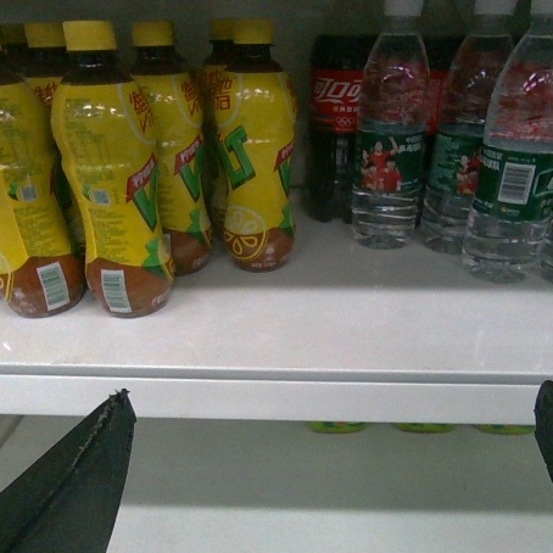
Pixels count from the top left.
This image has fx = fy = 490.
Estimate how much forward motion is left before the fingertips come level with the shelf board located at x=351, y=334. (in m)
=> 0.234
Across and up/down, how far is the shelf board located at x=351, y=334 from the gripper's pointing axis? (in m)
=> 0.042 to the right; 0.141 down
